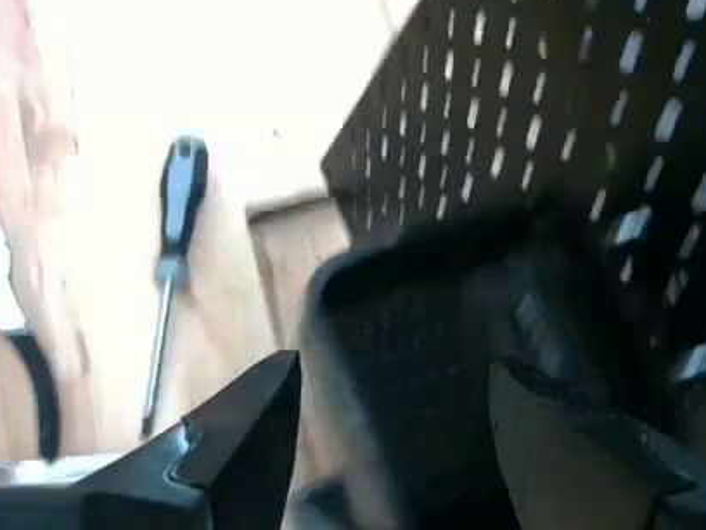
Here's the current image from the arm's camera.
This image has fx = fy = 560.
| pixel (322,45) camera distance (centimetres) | 47.2 |
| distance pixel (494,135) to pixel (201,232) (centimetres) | 21.7 |
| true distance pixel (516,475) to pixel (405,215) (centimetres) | 24.4 |
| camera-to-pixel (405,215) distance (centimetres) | 32.8 |
